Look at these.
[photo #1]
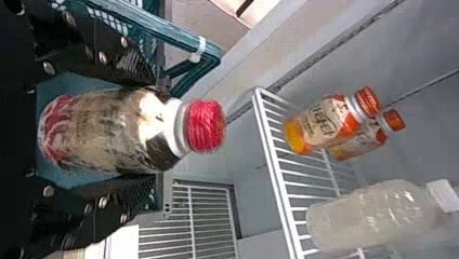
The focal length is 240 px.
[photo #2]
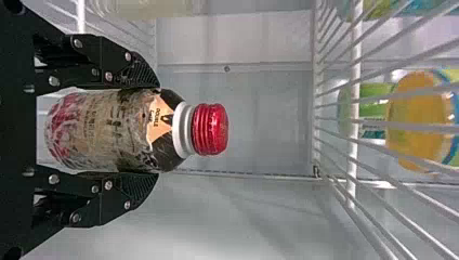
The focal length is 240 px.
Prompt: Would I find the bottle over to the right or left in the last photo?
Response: Left

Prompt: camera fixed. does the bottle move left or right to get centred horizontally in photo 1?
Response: Left

